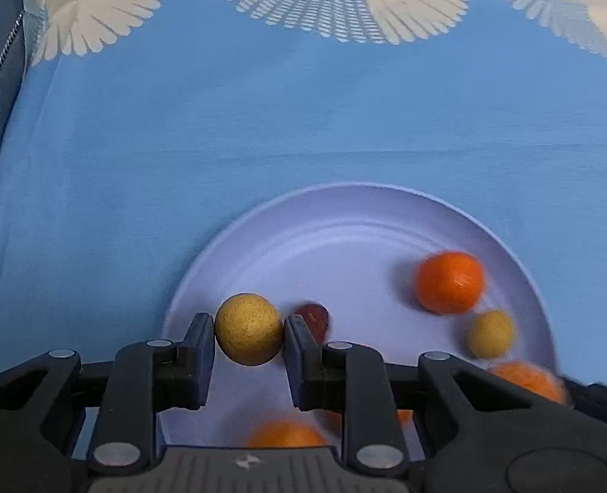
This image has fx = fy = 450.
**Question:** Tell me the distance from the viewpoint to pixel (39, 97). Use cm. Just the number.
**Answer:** 27.7

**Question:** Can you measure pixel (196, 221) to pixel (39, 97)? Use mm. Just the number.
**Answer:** 168

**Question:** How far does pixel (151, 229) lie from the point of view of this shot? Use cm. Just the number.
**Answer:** 24.2

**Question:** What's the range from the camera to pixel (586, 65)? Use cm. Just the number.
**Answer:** 35.7

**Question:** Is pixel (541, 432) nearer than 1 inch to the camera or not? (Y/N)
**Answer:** N

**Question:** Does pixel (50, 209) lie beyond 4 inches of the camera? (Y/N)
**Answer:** Y

